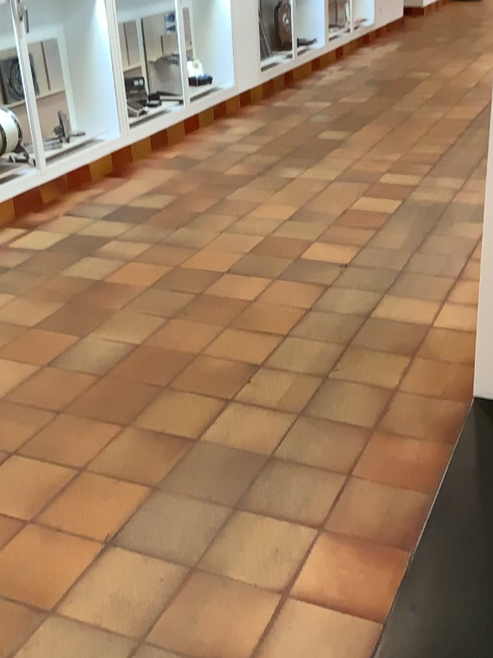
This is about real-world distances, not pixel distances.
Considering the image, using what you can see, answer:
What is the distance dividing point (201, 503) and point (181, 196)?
2.83m

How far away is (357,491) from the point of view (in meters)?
2.41

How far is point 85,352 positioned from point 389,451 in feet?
4.19

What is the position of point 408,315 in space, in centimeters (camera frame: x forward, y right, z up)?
(339, 65, 5)

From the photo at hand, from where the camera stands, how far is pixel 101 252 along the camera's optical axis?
13.8ft

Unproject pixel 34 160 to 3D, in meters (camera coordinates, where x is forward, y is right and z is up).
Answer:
(4.96, -1.25, 0.99)

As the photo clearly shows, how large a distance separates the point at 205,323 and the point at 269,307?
0.29 meters

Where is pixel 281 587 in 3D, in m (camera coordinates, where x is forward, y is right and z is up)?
(2.09, 0.08, -0.62)

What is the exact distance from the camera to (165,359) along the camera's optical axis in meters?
3.17

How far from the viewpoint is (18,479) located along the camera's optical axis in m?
2.55

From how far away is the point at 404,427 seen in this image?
2.68 metres

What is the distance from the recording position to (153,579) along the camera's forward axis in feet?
7.03

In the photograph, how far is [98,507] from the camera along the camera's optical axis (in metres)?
2.41

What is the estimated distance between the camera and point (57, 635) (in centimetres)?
199

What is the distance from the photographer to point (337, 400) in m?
2.86
